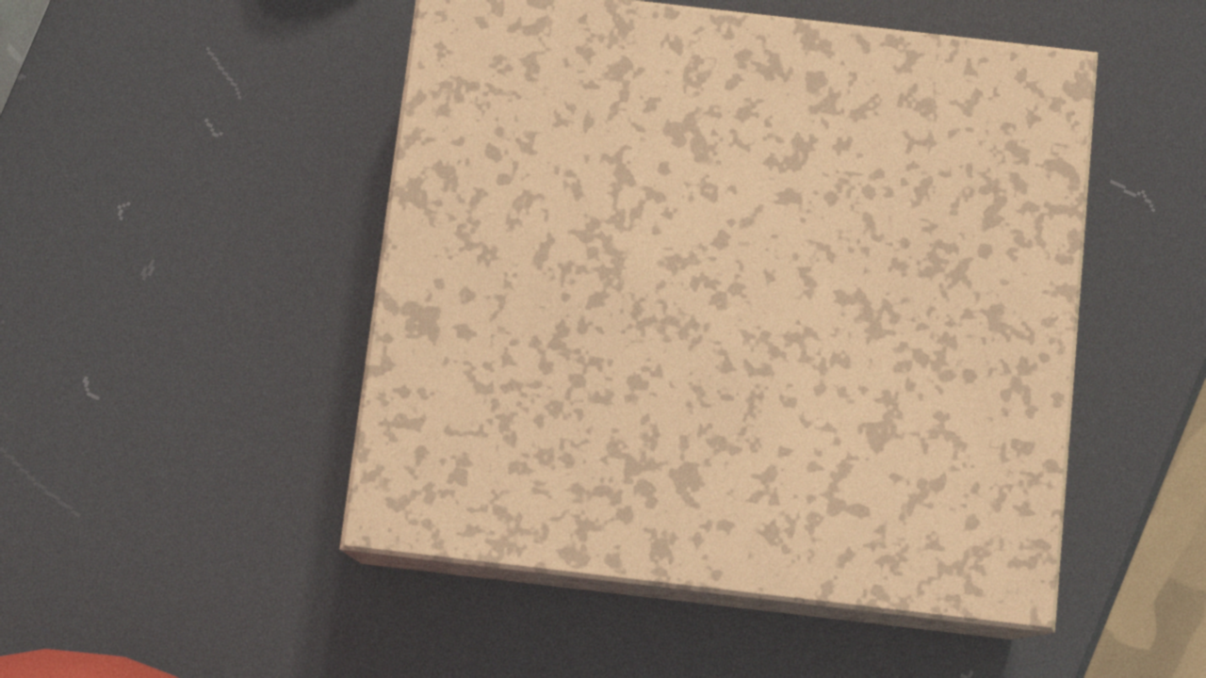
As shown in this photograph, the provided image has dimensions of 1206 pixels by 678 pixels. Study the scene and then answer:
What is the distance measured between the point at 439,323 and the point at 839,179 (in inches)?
2.96

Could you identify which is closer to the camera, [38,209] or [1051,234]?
[1051,234]

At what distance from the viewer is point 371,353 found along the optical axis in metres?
0.35

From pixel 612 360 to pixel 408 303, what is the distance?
3.7cm

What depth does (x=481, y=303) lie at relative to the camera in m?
0.35

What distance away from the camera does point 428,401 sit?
13.83 inches

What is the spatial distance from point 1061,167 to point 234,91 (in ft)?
0.53

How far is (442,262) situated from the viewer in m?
0.36

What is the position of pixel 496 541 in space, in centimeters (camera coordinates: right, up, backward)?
(-1.8, -3.5, -34.7)

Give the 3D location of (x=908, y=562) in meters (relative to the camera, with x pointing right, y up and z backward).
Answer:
(0.052, -0.038, -0.347)

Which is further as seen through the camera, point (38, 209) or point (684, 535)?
point (38, 209)

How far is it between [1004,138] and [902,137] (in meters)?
0.02

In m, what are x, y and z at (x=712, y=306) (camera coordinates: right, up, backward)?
(0.019, 0.006, -0.355)

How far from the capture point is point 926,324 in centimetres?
35.4

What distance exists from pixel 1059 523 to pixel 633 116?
103 millimetres

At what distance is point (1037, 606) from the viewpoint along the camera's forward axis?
0.35 m

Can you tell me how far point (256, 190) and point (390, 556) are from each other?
0.09 meters

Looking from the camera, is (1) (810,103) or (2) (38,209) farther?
(2) (38,209)

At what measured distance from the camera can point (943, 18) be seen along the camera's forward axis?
40.2cm

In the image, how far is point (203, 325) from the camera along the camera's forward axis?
390 millimetres

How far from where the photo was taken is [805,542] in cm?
34.7
